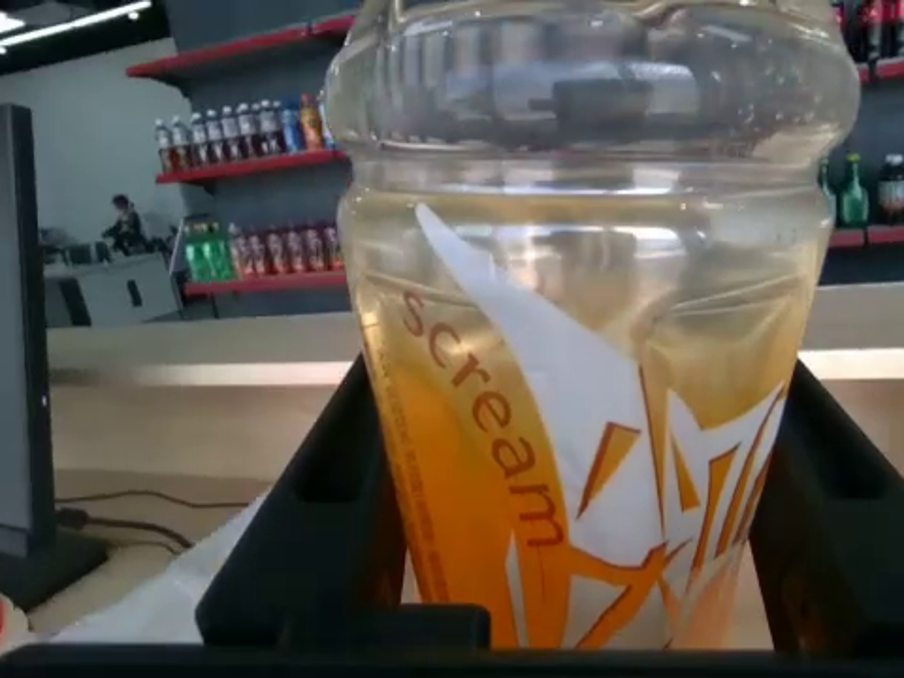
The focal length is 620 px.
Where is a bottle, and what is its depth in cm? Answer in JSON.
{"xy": [893, 176], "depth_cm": 155.1}
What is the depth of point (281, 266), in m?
1.958
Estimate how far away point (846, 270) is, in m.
1.728
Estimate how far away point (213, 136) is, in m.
1.844
